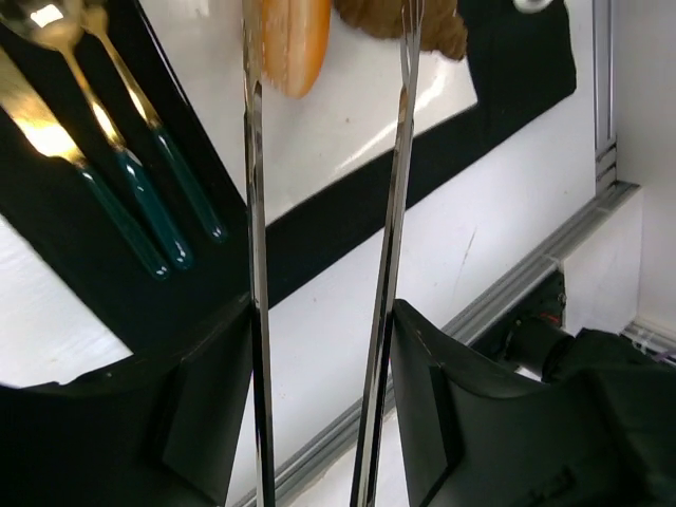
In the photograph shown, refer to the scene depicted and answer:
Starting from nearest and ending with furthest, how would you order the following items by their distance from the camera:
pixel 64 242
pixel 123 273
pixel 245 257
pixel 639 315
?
1. pixel 64 242
2. pixel 123 273
3. pixel 245 257
4. pixel 639 315

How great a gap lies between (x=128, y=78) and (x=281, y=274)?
0.158 metres

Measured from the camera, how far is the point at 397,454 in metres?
0.482

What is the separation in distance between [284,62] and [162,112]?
0.075m

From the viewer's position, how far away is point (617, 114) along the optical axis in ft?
1.762

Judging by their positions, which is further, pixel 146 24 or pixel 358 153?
pixel 358 153

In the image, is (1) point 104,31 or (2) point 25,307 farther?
(2) point 25,307

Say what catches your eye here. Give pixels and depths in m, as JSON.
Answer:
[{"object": "roll", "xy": [297, 43], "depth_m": 0.219}]

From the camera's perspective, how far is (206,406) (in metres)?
0.094

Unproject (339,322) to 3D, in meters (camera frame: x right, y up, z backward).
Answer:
(0.001, -0.059, -0.376)

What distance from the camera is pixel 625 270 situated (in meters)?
0.641

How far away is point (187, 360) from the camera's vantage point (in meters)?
0.086

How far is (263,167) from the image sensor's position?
0.267 meters

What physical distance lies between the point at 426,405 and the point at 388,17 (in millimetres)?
232

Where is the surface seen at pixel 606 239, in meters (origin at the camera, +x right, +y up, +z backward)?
(0.373, 0.025, -0.570)

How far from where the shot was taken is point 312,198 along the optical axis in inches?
11.74

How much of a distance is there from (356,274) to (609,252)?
437 millimetres

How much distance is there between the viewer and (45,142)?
0.699ft
